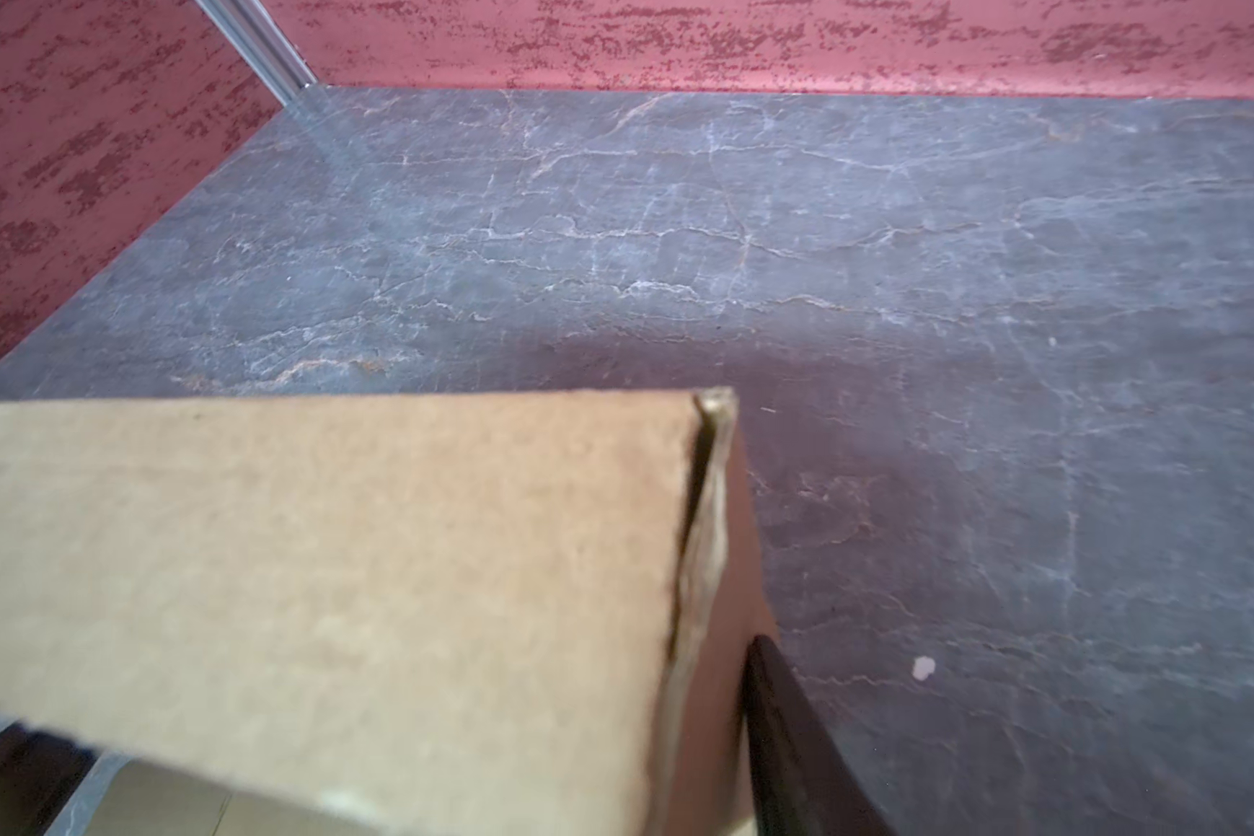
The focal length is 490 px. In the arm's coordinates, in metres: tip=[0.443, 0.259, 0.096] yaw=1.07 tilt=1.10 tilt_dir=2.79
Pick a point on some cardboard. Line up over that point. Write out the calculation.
Cardboard: at (417, 614)
Spot straight below the gripper: (723, 702)
Offset right in the picture ≈ -0.012 m
Offset up in the picture ≈ -0.001 m
Picture right, in the arm's axes = (cos(yaw), sin(yaw)) = (cos(1.07), sin(1.07)) = (0.480, 0.877)
Picture up, in the arm's axes = (-sin(yaw), cos(yaw)) = (-0.877, 0.480)
Move = offset right × picture right + offset up × picture up = -0.012 × (0.480, 0.877) + (-0.001) × (-0.877, 0.480) = (-0.005, -0.011) m
Target = tip + move = (0.443, 0.259) + (-0.005, -0.011) = (0.438, 0.248) m
Length of the move = √((-0.005)² + (-0.011)²) = 0.012 m
Already lined up (within 0.02 m)? 0.012 < 0.02, so yes
